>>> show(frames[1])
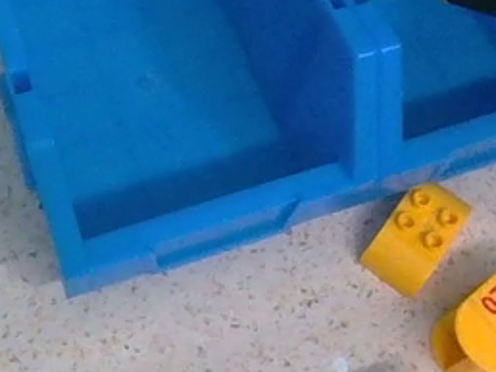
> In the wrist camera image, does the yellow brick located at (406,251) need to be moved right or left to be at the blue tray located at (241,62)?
Left.
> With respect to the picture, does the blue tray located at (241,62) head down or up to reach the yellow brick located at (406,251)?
Down.
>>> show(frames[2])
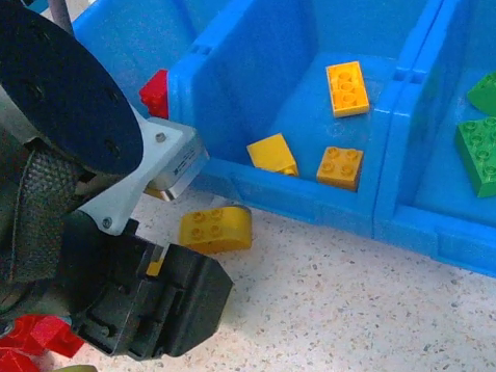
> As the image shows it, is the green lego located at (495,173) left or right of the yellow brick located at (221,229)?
Right.
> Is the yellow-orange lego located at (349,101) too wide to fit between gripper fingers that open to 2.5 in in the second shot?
No.
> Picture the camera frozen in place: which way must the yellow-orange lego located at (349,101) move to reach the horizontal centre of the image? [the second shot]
Left.
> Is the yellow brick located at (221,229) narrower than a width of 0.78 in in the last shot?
No.
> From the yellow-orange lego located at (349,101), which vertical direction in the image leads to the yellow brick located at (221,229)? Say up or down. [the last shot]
Down.
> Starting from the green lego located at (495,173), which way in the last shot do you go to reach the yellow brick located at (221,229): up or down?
Down.
